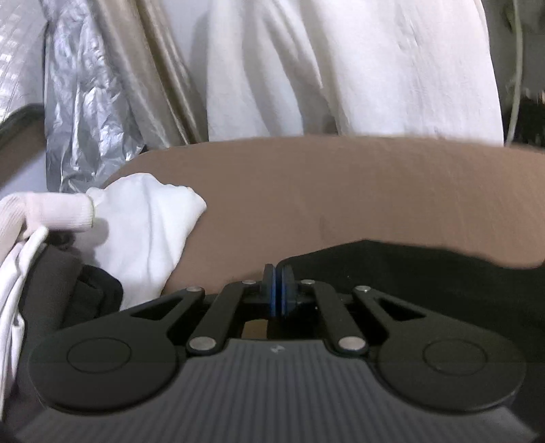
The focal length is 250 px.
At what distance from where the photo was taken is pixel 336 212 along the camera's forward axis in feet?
0.92

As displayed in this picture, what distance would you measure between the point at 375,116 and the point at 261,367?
560mm

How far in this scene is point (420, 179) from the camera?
289 mm

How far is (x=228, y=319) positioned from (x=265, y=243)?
0.636 feet

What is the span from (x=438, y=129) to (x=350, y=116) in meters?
0.22

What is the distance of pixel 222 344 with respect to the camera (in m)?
0.06

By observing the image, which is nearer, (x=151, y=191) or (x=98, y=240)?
(x=98, y=240)

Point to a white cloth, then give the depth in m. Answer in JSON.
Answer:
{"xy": [146, 222], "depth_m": 0.285}

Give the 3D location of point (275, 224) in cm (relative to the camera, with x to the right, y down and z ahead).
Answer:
(0.1, 0.6, 28.5)

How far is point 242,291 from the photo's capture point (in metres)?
0.10

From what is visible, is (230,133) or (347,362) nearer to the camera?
(347,362)

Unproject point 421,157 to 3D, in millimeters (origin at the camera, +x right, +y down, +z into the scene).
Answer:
(217, -92, 323)

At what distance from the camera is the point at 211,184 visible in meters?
0.37

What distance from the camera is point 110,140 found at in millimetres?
788

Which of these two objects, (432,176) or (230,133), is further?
(230,133)

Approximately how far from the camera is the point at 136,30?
26.82 inches

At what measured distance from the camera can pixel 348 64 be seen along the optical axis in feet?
1.47

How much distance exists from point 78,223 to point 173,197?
13.4cm
